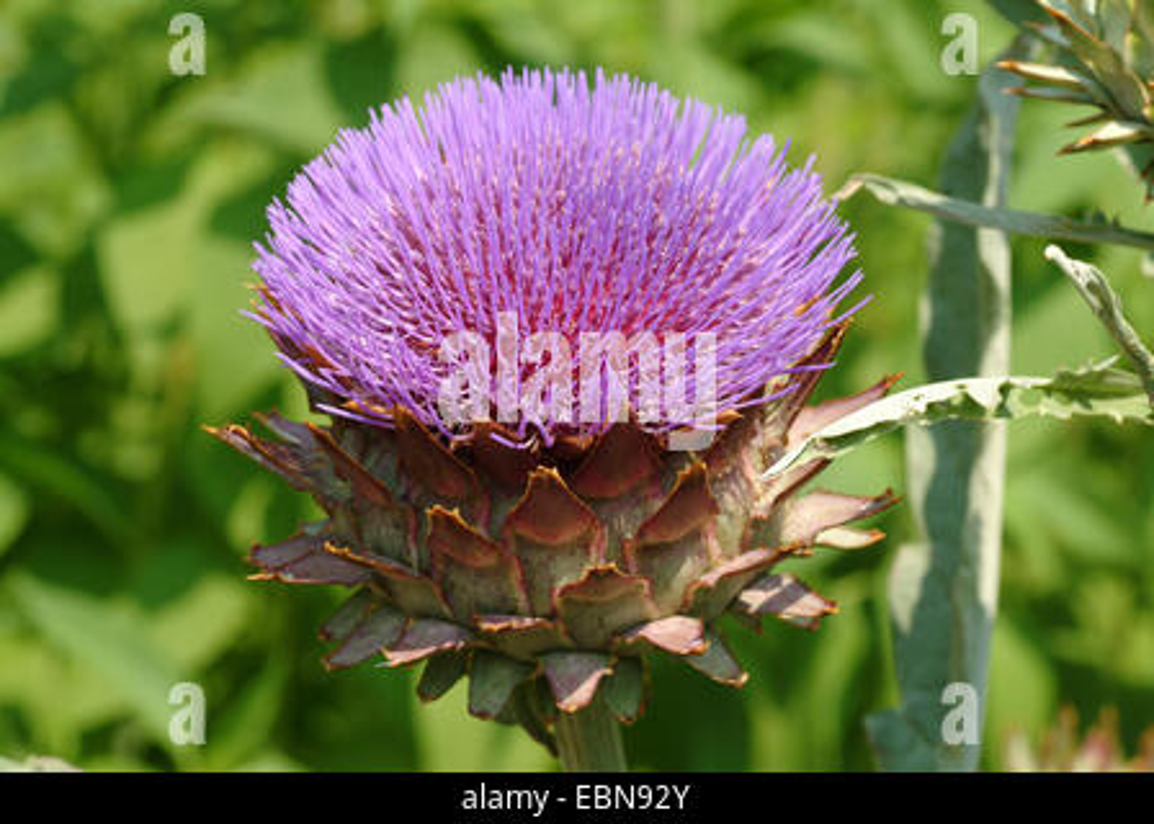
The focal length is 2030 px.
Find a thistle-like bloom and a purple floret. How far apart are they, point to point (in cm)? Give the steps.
Thistle-like bloom: pixel (555, 490), depth ≈ 36.6 cm
Purple floret: pixel (547, 240), depth ≈ 38.5 cm
Difference across the image ≈ 4.7 cm
Depth difference = 38.5 - 36.6 = 1.9 cm
Distance = √(difference across the image² + depth difference²) = √(4.7² + 1.9²) = 5.1 cm
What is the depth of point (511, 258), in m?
0.380
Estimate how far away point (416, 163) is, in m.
0.397
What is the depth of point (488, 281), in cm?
37.9
